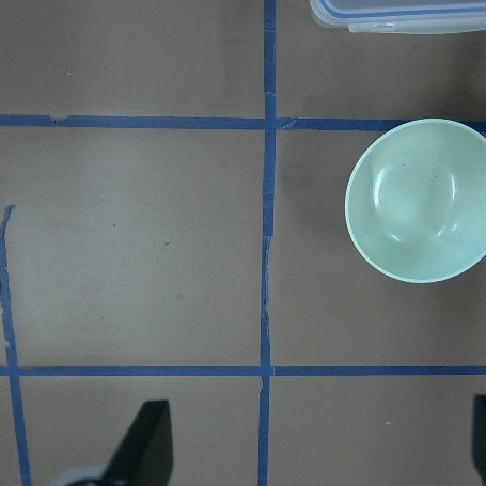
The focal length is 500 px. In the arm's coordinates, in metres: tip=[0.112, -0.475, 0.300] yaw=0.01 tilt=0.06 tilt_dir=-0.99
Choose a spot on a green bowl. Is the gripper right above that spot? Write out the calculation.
Green bowl: pixel (428, 200)
Going straight down, the gripper lands at: (284, 238)
Offset right in the picture ~ 0.130 m
Offset up in the picture ~ 0.035 m
Picture right, in the arm's axes = (cos(yaw), sin(yaw)) = (cos(0.01), sin(0.01)) = (1.000, 0.010)
Picture up, in the arm's axes = (-sin(yaw), cos(yaw)) = (-0.010, 1.000)
Move = offset right * picture right + offset up * picture up = 0.130 * (1.000, 0.010) + 0.035 * (-0.010, 1.000) = (0.130, 0.036) m
New position = tip + move = (0.112, -0.475) + (0.130, 0.036) = (0.242, -0.439) m
Distance to move = sqrt(0.130**2 + 0.036**2) = 0.135 m
Lined up (within 0.02 m)? 0.135 >= 0.02, so no
